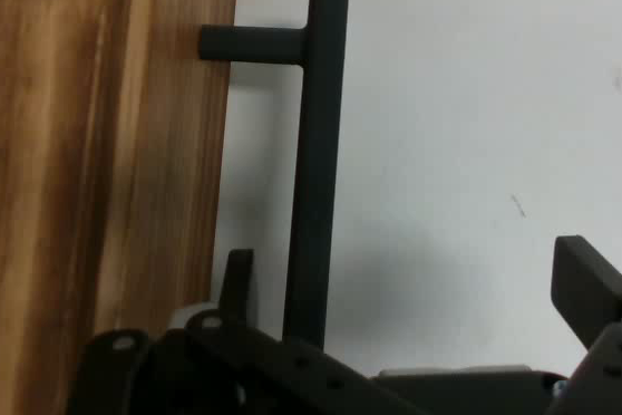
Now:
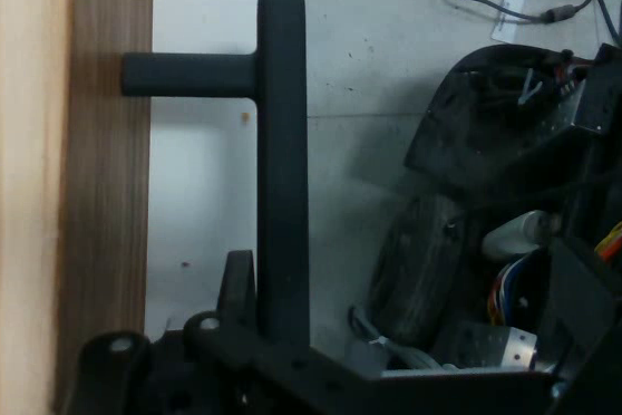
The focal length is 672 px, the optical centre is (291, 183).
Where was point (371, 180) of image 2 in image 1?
out of view
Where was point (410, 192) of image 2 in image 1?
out of view
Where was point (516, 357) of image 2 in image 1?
out of view
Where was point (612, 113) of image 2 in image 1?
out of view
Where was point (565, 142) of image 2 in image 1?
out of view
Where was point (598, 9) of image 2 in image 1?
out of view
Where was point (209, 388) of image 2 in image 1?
moved
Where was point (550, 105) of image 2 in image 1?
out of view
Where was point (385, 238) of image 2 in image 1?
out of view
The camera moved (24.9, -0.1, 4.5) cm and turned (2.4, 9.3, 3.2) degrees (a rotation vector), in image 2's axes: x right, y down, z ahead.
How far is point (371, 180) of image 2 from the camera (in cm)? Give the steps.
In image 1: out of view, so can't triangulate
Depth by eye ≈ 77.3 cm
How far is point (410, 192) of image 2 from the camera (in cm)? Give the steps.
In image 1: out of view, so can't triangulate
Depth by eye ≈ 77.3 cm
